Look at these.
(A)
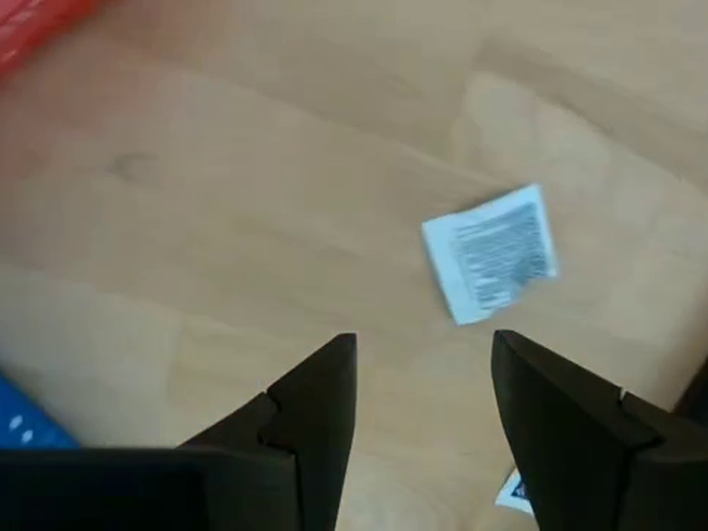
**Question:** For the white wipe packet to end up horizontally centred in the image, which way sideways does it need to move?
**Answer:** left

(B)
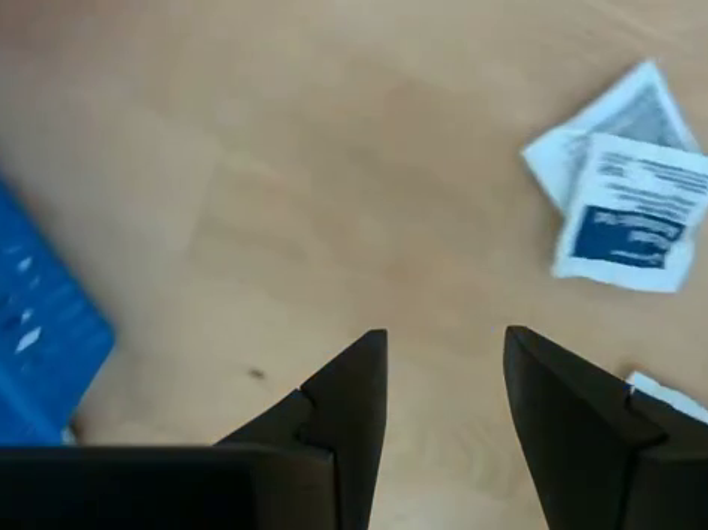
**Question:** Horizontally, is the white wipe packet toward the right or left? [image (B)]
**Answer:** right

